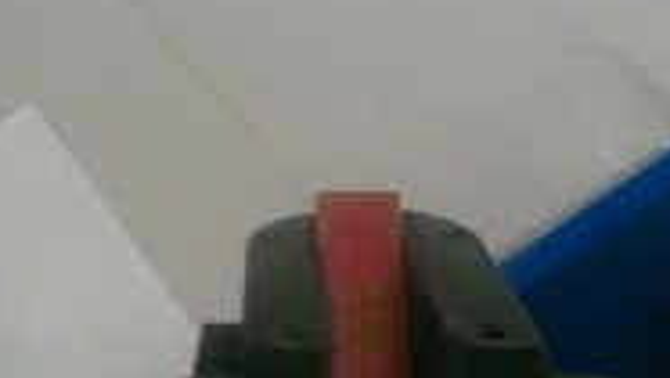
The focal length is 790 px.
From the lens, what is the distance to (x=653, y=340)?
0.543 feet

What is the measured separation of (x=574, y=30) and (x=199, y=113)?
0.370ft

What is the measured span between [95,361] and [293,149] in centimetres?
7.8

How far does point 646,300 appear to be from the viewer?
0.561 ft

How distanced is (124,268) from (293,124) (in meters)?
0.06

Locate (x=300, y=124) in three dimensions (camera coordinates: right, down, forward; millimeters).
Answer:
(-10, -18, 224)

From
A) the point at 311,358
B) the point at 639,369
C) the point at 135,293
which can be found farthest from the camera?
the point at 135,293

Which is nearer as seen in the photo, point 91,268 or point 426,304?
point 426,304

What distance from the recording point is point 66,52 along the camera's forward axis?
24.7 cm

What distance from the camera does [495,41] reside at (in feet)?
0.78

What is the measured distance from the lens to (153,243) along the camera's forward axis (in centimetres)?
20.4

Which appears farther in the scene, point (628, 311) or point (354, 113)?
point (354, 113)

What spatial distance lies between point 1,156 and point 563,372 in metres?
0.16

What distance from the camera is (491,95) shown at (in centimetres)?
22.6

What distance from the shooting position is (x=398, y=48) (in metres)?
0.24

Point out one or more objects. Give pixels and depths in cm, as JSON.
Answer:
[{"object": "thin red block", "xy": [362, 329], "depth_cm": 9.4}]

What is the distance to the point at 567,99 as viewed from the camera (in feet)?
0.73

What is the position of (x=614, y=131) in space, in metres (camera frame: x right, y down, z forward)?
(0.075, -0.015, 0.216)
